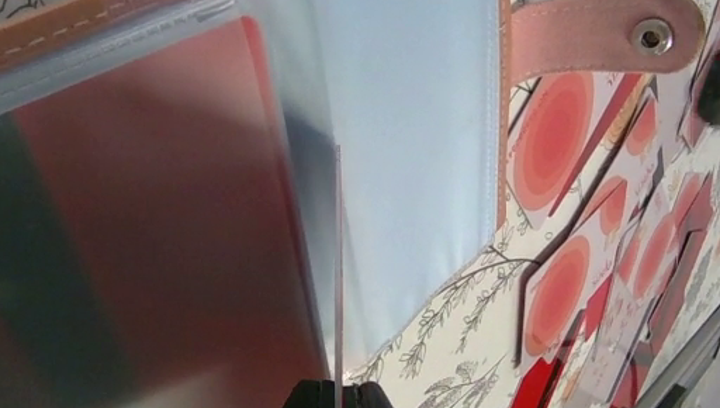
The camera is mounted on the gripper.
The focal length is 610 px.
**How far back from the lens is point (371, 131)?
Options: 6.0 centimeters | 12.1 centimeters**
12.1 centimeters

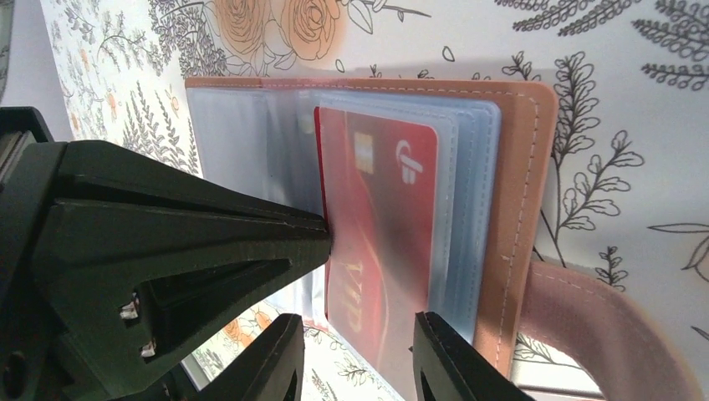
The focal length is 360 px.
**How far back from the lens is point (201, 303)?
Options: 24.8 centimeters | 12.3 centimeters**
12.3 centimeters

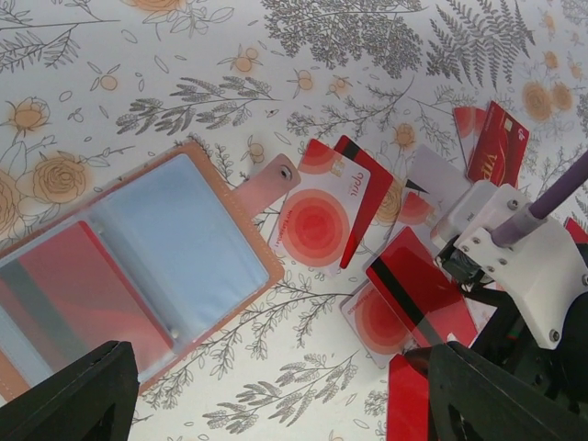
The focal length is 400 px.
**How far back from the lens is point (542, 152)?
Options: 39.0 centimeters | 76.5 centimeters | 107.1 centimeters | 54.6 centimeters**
39.0 centimeters

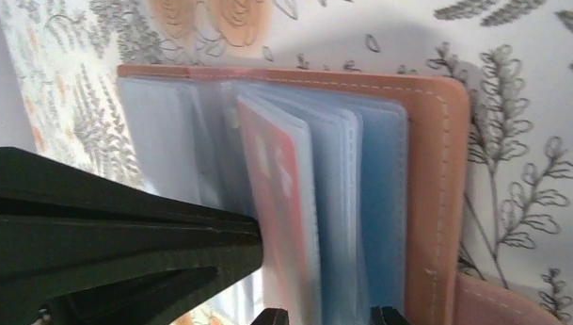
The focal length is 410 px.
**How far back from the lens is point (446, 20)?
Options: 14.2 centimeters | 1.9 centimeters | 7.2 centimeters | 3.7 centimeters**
7.2 centimeters

